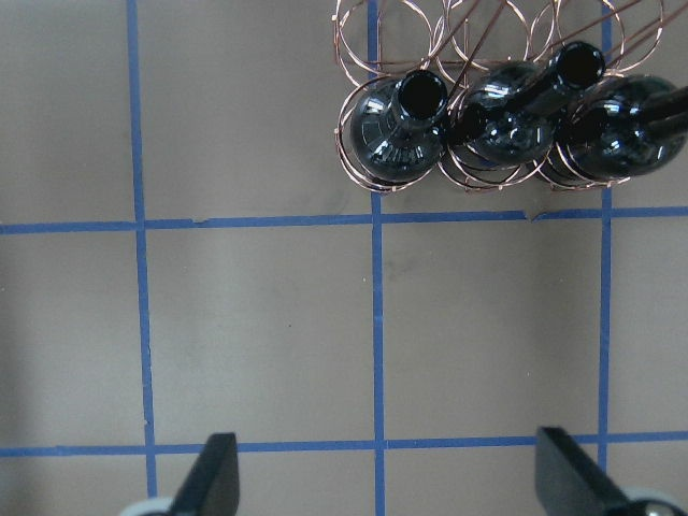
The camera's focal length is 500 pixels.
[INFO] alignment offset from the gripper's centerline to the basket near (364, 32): right: 1 centimeter, then up: 25 centimeters
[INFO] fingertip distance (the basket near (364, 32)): 44 centimeters
